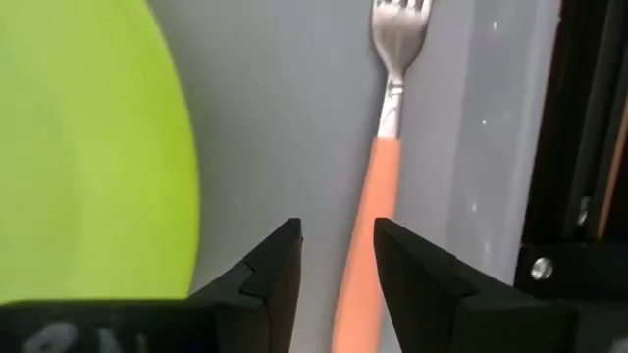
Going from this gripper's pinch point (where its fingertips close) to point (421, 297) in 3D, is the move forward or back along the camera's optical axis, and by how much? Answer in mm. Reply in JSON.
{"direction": "back", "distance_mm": 38}

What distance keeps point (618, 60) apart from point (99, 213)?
0.208 metres

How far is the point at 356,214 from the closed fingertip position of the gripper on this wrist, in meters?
0.021

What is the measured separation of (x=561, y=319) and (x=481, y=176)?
0.324ft

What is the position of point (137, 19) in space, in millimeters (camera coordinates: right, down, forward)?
(-51, -45, 91)

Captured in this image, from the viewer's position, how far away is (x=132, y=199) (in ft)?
0.331

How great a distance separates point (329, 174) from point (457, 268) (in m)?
0.066

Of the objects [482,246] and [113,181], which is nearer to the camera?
[113,181]

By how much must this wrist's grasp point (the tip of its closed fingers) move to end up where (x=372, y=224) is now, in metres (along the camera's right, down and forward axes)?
(0.013, 0.001, 0.014)

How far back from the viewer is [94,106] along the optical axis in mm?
97

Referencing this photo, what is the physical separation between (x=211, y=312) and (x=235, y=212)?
0.296 ft

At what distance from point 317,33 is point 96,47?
0.236 ft

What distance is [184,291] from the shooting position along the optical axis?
105 millimetres

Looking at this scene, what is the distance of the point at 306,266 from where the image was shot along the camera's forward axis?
0.423 feet

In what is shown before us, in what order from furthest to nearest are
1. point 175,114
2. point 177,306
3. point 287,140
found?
point 287,140
point 175,114
point 177,306

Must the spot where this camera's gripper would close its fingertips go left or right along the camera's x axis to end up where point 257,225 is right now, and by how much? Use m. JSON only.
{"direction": "left", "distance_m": 0.032}

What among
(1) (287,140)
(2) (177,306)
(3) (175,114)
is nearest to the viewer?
(2) (177,306)

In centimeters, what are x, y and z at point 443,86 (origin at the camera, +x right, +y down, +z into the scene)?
(5.2, -3.5, 12.5)

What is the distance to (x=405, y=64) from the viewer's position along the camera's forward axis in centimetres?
12.3

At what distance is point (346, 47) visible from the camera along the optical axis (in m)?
0.120

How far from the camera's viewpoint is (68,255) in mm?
108

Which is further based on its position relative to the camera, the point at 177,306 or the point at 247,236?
the point at 247,236

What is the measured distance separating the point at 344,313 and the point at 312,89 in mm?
90

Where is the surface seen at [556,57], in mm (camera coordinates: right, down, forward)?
(104, -50, 132)

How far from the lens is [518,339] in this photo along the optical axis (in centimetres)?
4.3

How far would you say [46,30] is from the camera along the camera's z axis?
0.092 meters
